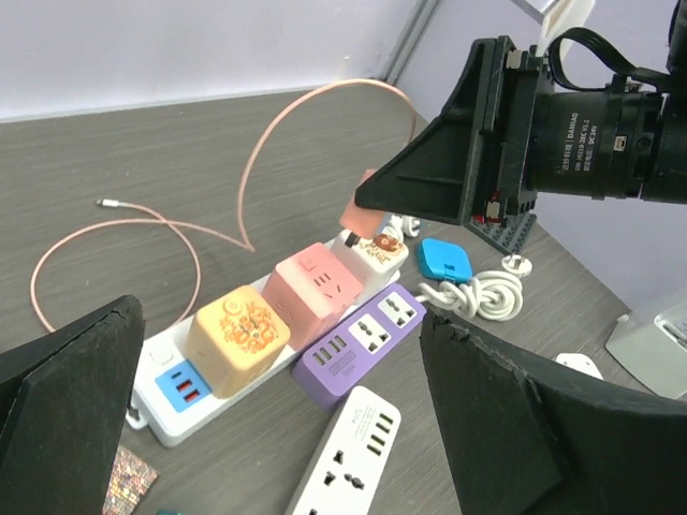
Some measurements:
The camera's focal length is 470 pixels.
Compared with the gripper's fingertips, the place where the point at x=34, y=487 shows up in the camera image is lower.
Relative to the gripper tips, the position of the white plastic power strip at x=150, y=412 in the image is lower.
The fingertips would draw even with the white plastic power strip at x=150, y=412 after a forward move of 5.0 centimeters.
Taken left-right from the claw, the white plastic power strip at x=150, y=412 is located 10.0 centimeters left.
